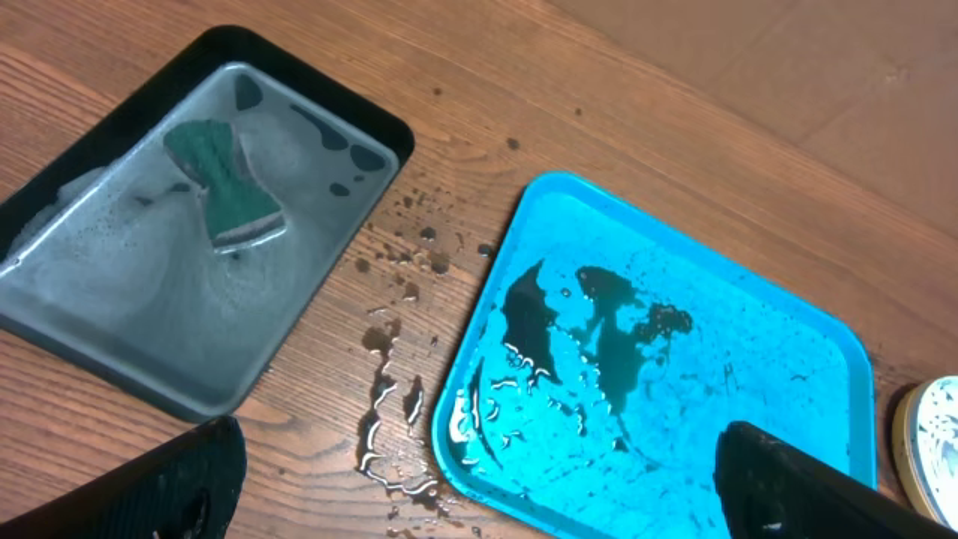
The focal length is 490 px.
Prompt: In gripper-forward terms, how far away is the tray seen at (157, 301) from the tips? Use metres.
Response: I'd say 0.213 metres.

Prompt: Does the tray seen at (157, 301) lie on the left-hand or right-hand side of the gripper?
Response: Confirmed: left.

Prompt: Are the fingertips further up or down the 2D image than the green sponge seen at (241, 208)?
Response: The fingertips are further down in the 2D image.

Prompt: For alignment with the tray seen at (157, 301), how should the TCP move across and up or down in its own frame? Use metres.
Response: You'd move 0.218 metres left and 0.091 metres down.

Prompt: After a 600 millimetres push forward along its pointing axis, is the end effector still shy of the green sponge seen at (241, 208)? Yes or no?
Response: No

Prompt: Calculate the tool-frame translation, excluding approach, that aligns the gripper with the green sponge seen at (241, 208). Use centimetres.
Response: You'd move 16.9 centimetres left and 4.0 centimetres down.

